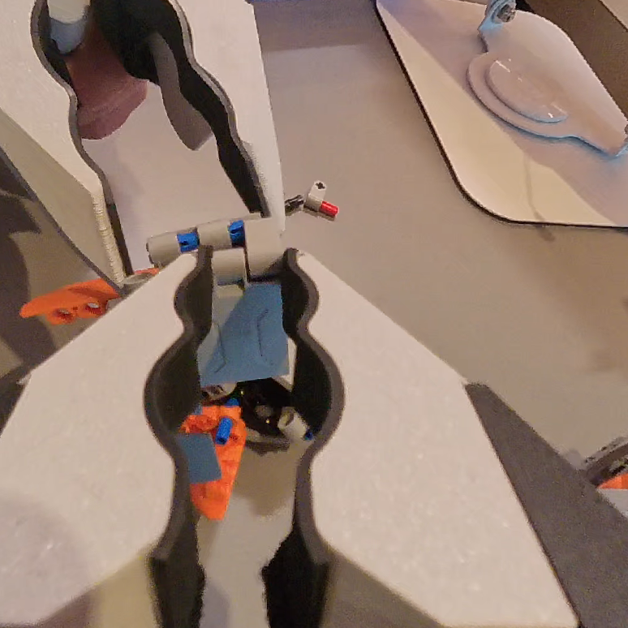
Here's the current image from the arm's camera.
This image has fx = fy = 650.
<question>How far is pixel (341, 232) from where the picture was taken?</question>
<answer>From the lens, pixel (341, 232) is about 33.6 centimeters away.</answer>
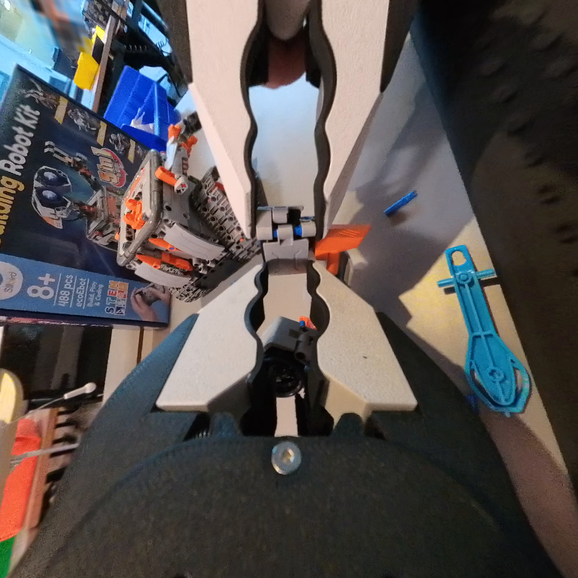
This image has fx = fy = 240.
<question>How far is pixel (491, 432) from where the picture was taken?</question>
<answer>From the lens, pixel (491, 432) is about 13.4 centimeters away.</answer>
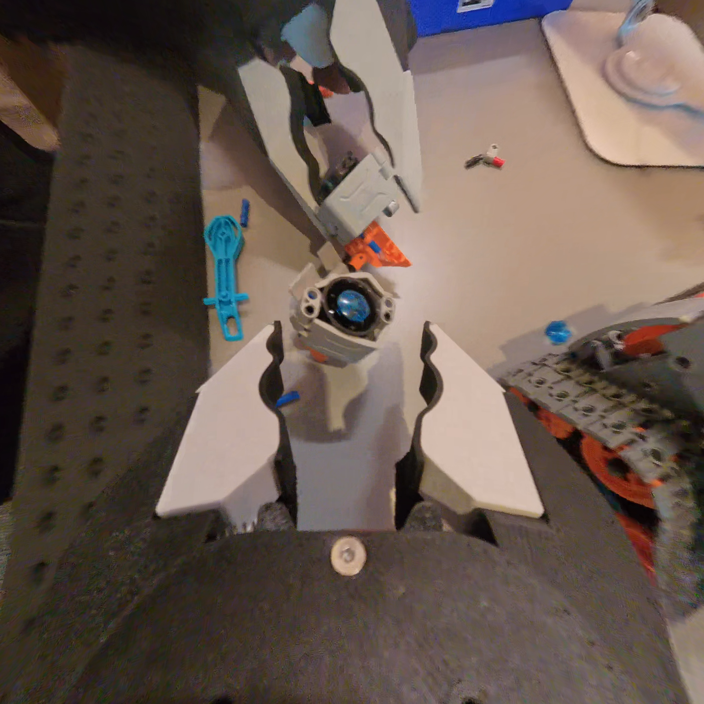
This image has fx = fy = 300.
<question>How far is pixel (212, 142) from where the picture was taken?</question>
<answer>From the lens, pixel (212, 142) is about 25.1 centimeters away.</answer>
